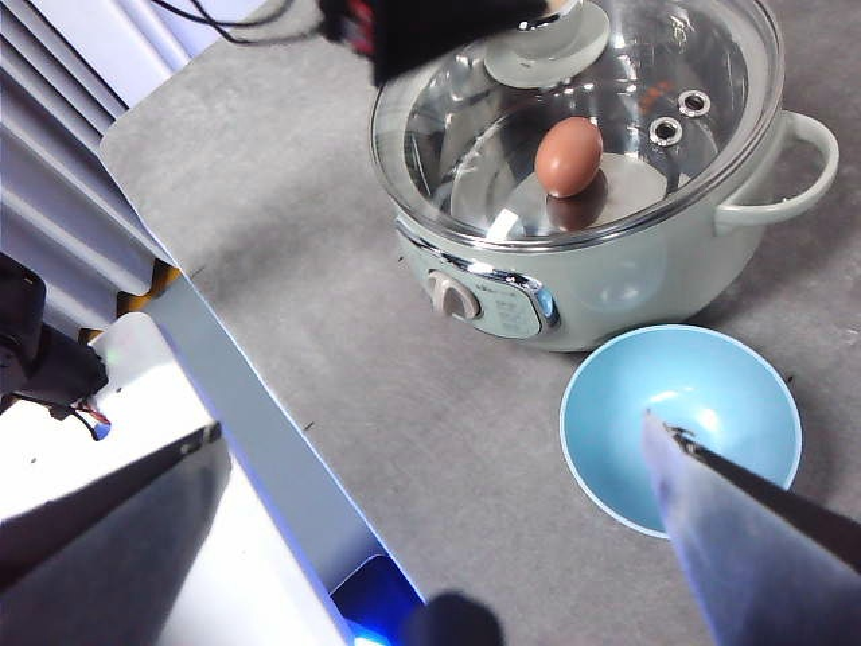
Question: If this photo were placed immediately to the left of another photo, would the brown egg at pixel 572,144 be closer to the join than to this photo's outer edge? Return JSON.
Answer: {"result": "yes"}

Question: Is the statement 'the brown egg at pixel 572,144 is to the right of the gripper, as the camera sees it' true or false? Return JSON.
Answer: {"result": "true"}

